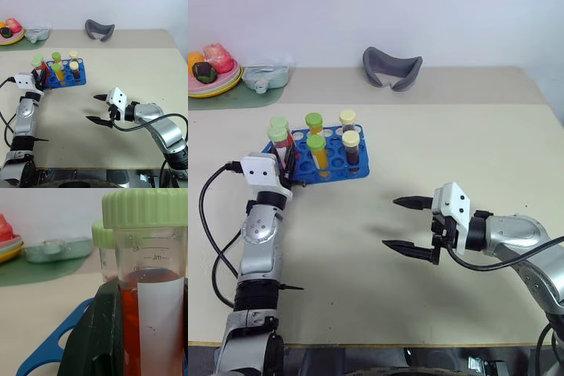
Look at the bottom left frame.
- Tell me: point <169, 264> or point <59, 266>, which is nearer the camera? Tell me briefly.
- Should be point <169, 264>.
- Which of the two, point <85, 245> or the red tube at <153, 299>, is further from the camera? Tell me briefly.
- Point <85, 245> is the farther one.
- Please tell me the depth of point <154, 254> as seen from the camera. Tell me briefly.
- It's about 0.073 m away.
